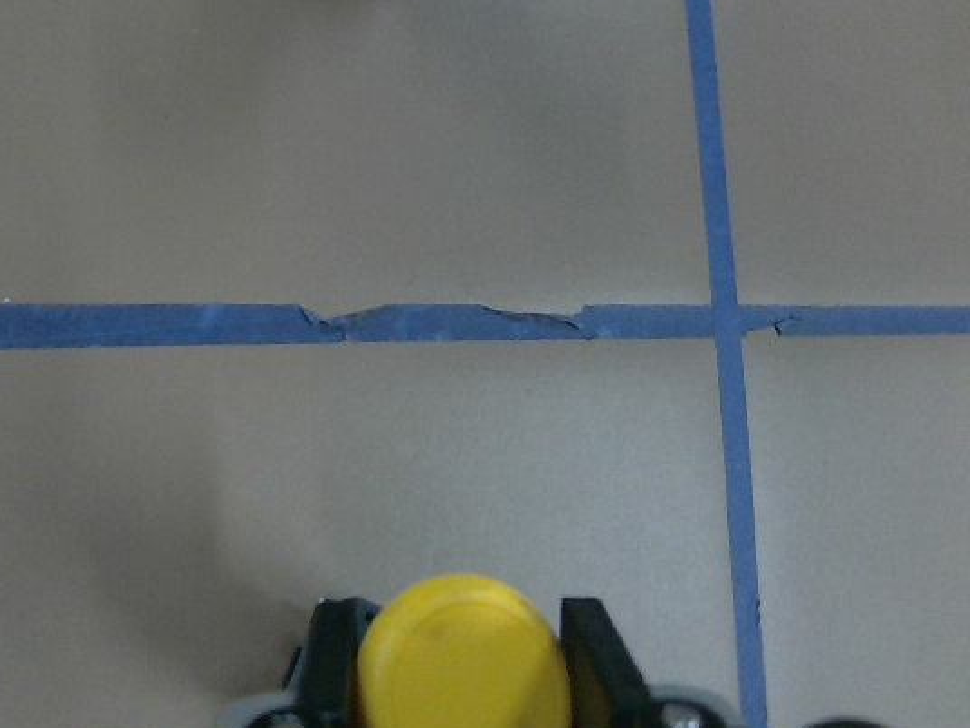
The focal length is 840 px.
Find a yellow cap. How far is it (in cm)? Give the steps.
Pixel: (460, 660)
Opposite edges: (359, 678), (567, 678)
Size in pixels = 567 - 359 = 208 px
Actual size ≈ 3.5 cm
Depth = focal length * actual size / size in pixels = 840 * 3.5 / 208 = 14.1 cm
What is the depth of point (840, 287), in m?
0.28
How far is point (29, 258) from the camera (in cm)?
19.1
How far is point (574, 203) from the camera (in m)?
0.24
